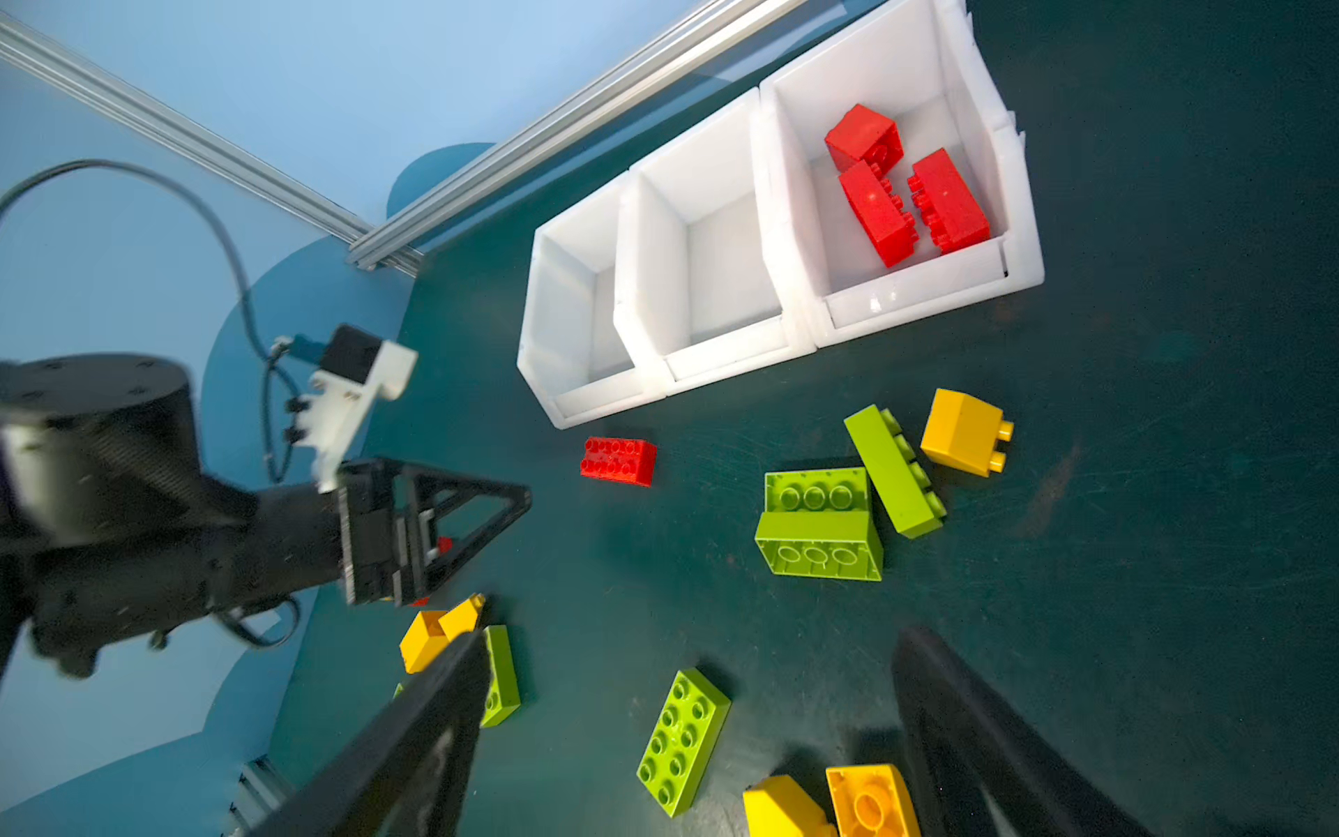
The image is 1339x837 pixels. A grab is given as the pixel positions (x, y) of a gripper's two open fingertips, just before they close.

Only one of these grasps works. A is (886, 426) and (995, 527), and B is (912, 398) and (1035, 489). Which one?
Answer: B

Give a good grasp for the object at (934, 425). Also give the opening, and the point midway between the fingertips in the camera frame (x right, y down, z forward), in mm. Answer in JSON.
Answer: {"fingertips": [[947, 485], [967, 391]], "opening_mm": 51, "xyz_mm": [160, 19, 258]}

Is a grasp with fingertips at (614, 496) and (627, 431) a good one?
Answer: Yes

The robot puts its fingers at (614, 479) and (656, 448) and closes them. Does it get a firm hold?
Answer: No

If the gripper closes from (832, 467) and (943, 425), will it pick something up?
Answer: No

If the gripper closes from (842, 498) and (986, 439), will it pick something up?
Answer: No

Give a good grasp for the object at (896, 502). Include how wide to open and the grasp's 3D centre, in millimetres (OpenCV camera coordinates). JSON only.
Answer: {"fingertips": [[882, 405], [942, 546]], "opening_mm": 81, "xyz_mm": [138, 37, 267]}

